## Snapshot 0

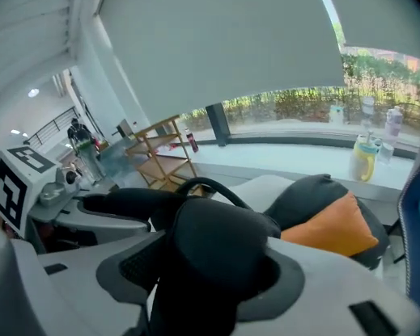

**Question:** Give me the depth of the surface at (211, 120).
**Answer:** roughly 1034 mm

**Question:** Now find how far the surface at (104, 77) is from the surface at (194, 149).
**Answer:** roughly 1553 mm

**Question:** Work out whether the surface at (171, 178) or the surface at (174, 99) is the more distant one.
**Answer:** the surface at (171, 178)

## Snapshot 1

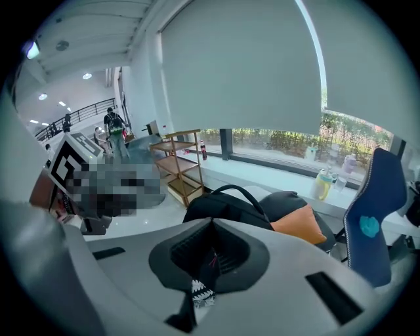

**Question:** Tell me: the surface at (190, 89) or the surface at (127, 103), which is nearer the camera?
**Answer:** the surface at (190, 89)

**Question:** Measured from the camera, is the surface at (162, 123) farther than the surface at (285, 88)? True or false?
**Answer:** true

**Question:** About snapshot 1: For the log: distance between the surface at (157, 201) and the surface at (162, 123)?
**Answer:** roughly 1760 mm

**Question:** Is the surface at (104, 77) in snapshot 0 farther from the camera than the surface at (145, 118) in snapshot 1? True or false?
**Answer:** false

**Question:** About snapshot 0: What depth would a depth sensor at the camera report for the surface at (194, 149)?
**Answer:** roughly 1252 mm

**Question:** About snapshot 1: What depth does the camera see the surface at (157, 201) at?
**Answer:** roughly 160 mm

